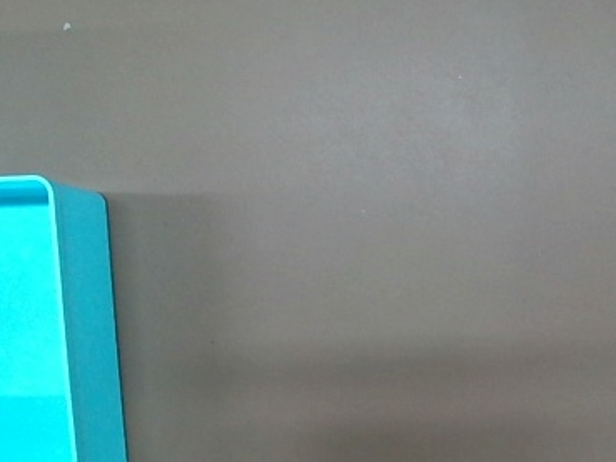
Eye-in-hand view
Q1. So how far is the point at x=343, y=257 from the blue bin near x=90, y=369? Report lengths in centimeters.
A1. Looks like 23.8 cm.

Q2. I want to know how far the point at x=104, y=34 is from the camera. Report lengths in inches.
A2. Looks like 24.7 in.

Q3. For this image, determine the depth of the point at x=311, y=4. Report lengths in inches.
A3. Roughly 23.4 in from the viewpoint.

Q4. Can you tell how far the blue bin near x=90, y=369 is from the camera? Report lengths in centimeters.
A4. Approximately 57.6 cm.

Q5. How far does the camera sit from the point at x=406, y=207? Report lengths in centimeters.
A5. Depth: 58.4 cm.

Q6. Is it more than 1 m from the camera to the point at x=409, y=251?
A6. No.

